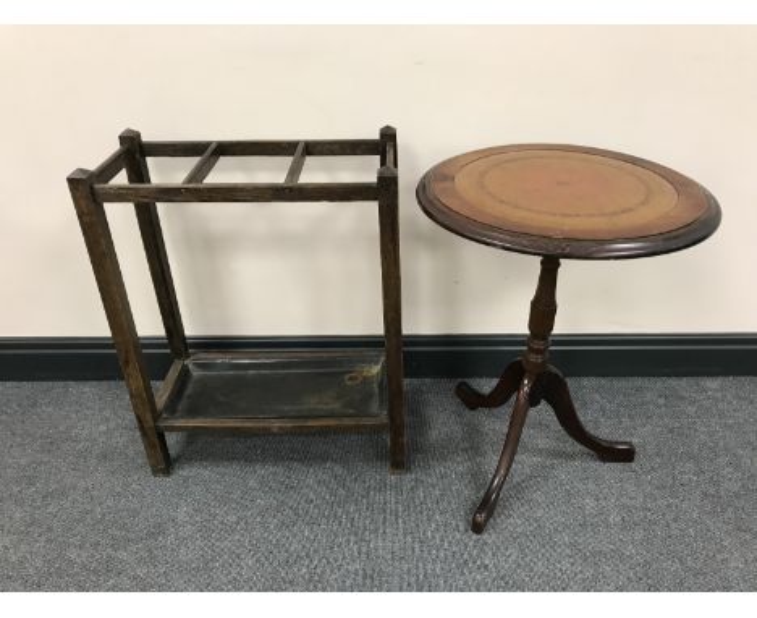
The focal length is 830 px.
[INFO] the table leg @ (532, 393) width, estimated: 0.3 m
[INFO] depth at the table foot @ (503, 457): 1.4 m
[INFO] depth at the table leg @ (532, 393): 1.4 m
